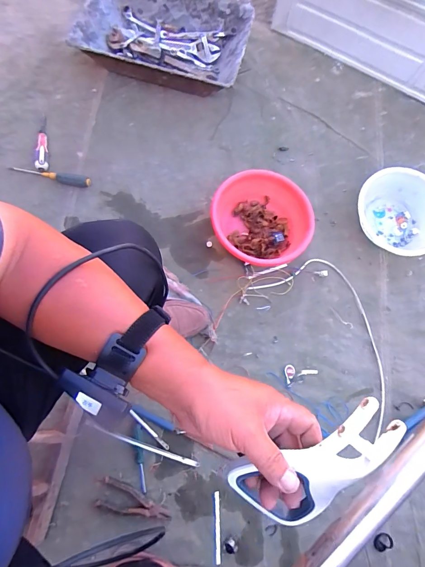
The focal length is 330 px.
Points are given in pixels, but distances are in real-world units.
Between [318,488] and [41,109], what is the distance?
3.950ft

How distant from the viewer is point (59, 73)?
1.045 m

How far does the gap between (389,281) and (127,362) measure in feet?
2.703

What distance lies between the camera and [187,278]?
2.874 feet

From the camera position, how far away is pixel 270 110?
1009mm

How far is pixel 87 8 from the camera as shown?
1066mm

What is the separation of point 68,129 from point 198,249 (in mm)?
550

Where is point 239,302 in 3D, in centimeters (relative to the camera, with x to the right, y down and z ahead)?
(7.2, 5.1, 86.2)

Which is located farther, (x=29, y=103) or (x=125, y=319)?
(x=29, y=103)

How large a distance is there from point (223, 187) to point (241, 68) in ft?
1.566

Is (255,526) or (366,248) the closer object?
(255,526)

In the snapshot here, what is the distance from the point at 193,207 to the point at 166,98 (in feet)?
1.288

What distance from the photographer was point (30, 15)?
3.752 feet

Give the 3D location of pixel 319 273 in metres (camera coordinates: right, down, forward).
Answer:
(0.293, -0.028, 0.890)

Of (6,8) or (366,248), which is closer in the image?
(366,248)

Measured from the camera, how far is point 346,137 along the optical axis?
100.9 centimetres

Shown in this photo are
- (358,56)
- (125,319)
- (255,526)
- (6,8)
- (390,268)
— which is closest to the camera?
(125,319)

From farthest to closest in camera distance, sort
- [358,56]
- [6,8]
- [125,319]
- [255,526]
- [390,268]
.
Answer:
[6,8]
[358,56]
[390,268]
[255,526]
[125,319]

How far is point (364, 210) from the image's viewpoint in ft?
2.937

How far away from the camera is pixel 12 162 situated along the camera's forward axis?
953 mm

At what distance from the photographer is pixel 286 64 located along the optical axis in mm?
1023

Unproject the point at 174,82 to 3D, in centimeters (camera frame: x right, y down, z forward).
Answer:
(-11.6, -61.8, 100.2)

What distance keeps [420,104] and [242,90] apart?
55.6cm
